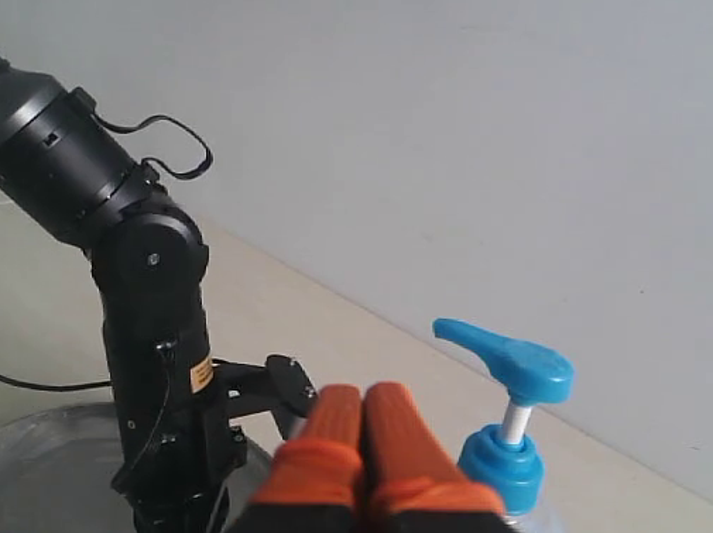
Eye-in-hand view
1. What depth would a depth sensor at the camera report for the point at 442,120 in cm?
70.2 centimeters
2. hey which is further back, the point at 573,154 or the point at 311,458
the point at 573,154
3. Measure the straight-line distance from the point at 644,129 to the point at 442,120. Give it in cm.
19.4 centimeters
4. Can you tell me which is farther away, the point at 37,178 or the point at 644,129?
the point at 644,129
5. Find the distance between the point at 698,176 and the camera. Give it in cm.
57.9 centimeters
6. Is the point at 380,117 more than 120 centimeters from where the picture was taken?
nope
